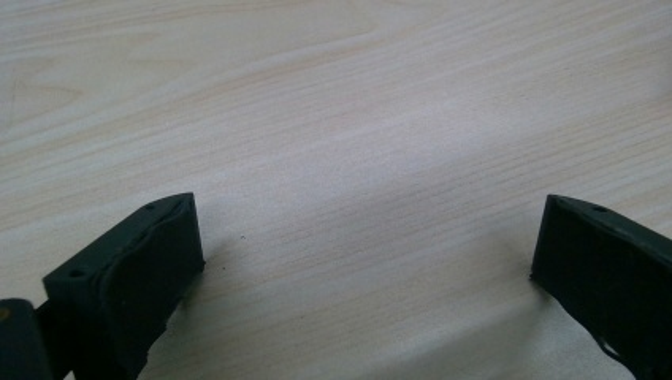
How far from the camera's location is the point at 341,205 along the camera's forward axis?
0.106 m

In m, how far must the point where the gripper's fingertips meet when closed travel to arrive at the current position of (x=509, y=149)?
0.053

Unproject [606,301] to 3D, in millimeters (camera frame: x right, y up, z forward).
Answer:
(54, -22, 68)

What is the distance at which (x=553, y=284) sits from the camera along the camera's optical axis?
0.267ft

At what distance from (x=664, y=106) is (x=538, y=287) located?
0.087 meters

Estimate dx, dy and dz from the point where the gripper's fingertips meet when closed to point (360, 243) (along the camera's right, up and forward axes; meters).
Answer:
(-0.002, -0.008, -0.012)

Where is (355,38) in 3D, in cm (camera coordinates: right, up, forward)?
(0.8, 6.1, 13.7)

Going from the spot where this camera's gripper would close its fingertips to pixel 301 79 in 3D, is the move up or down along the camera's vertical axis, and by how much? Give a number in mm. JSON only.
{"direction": "up", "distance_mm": 48}

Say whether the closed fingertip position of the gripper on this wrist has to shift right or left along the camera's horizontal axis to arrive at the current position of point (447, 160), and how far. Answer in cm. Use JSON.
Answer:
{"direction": "right", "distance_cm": 2.7}

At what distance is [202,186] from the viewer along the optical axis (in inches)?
4.31

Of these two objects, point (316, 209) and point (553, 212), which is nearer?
point (553, 212)

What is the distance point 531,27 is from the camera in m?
0.139

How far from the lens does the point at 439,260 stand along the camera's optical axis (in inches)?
3.88

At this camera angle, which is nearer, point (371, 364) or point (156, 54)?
point (371, 364)

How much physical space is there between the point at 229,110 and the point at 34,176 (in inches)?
2.59

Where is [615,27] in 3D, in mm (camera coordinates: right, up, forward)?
(114, 66, 139)

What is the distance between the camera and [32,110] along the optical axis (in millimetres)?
122

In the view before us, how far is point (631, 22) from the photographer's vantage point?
0.140 metres

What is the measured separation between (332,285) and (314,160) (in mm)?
41

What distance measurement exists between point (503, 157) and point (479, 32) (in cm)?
5.9

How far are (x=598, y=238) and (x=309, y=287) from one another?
0.068m

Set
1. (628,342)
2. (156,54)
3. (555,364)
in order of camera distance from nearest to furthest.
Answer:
1. (628,342)
2. (555,364)
3. (156,54)

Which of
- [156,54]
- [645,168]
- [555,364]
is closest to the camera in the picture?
[555,364]

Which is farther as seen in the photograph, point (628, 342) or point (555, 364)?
point (555, 364)

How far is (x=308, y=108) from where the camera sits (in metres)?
0.122

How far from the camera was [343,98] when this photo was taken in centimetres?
12.4
